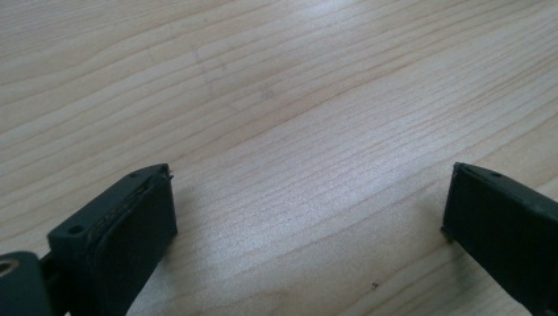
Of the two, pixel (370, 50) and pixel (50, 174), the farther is pixel (370, 50).
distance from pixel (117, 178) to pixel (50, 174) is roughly three centimetres
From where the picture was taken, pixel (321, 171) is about eleven centimetres away.
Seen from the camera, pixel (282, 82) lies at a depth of twelve centimetres.
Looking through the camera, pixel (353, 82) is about twelve centimetres away.
